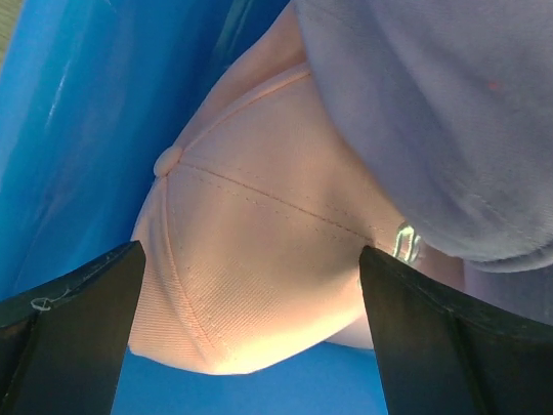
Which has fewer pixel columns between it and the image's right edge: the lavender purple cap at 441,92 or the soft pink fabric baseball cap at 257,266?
the lavender purple cap
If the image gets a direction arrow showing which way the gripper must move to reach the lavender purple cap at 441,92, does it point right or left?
right
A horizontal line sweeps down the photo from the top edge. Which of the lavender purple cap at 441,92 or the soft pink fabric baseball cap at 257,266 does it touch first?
the lavender purple cap
